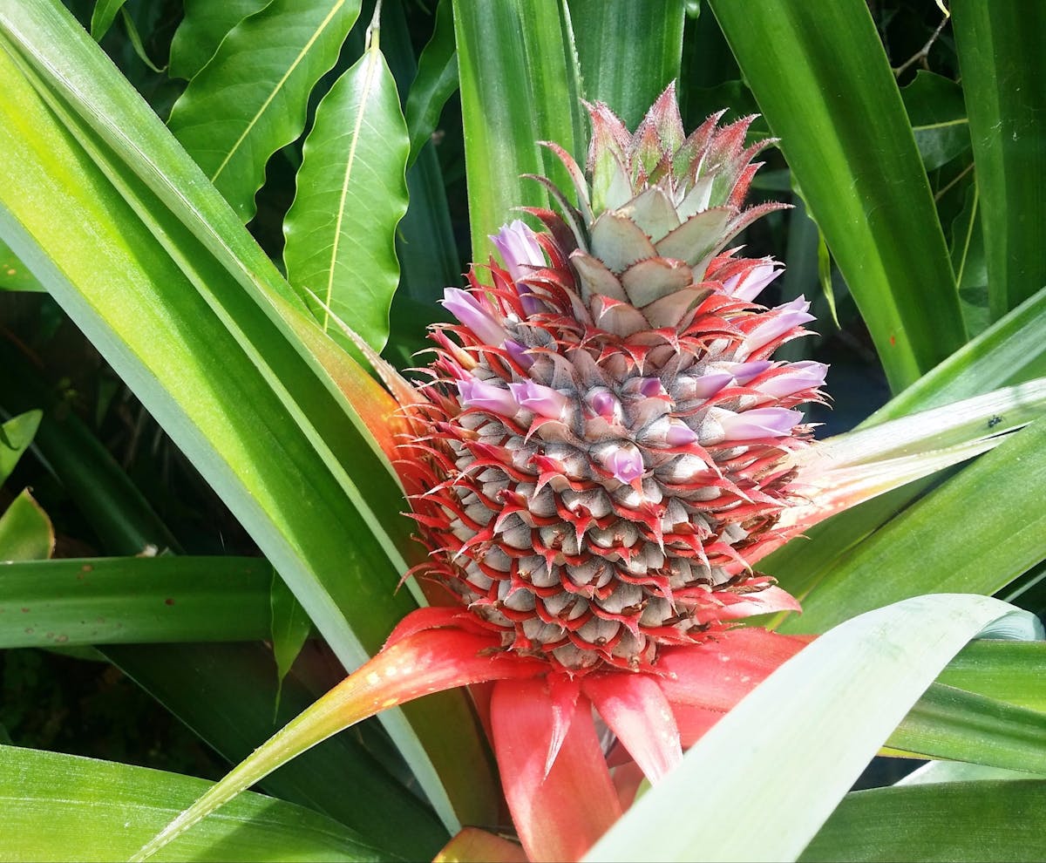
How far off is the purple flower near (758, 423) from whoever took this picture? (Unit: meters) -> about 0.236 meters
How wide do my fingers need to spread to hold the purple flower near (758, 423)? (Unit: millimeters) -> about 6 millimeters
